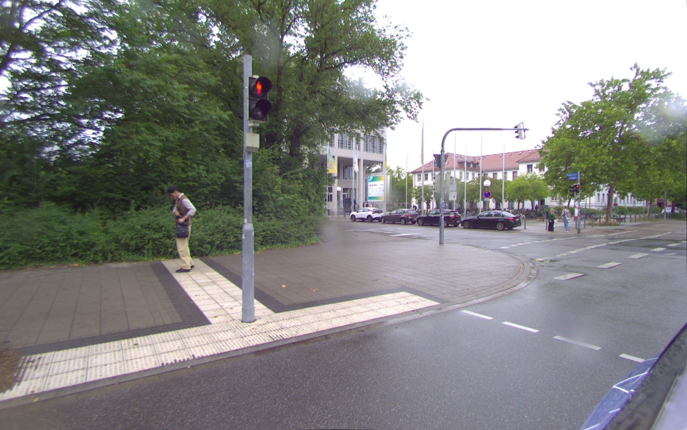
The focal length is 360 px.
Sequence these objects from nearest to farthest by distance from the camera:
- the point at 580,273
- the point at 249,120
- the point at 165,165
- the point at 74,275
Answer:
the point at 249,120
the point at 74,275
the point at 580,273
the point at 165,165

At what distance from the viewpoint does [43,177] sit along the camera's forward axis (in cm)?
873

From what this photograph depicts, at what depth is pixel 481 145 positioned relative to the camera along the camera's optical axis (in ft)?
137

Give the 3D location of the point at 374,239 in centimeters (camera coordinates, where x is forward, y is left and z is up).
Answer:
(1716, -172, -132)

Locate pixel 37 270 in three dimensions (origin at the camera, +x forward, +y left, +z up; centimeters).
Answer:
(768, 651, -123)

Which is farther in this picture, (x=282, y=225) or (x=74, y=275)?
(x=282, y=225)

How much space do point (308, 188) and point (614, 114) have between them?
24.6 m

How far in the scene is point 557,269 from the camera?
30.6 feet

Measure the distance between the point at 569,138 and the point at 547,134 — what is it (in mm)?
4126

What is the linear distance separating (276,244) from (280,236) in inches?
12.0

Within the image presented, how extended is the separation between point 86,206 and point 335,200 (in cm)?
4609

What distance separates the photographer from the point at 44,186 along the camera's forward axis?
9.17 meters

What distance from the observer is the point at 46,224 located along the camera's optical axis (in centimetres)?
817

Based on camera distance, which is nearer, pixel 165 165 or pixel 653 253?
pixel 165 165

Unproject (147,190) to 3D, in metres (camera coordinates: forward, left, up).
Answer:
(10.35, 5.57, 0.58)

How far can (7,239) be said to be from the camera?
25.1ft

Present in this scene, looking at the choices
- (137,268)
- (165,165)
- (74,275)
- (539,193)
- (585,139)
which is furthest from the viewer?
(539,193)

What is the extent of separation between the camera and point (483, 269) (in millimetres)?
9046

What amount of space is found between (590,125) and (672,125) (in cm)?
521

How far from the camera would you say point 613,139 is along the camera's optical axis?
2625 centimetres

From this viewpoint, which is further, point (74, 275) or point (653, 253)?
point (653, 253)

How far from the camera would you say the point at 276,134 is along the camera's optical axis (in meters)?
19.7

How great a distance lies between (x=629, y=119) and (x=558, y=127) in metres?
6.44
